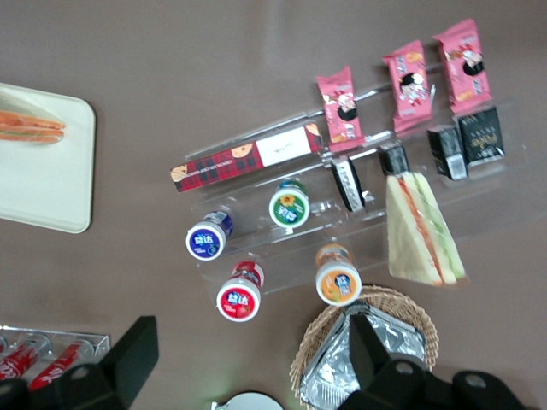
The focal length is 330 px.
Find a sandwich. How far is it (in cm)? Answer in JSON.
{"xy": [424, 255], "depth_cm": 37.8}
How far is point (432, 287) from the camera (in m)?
0.639
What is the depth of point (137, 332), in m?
0.123
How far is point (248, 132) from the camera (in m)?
0.598
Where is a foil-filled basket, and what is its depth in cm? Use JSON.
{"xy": [329, 379], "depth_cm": 61.3}
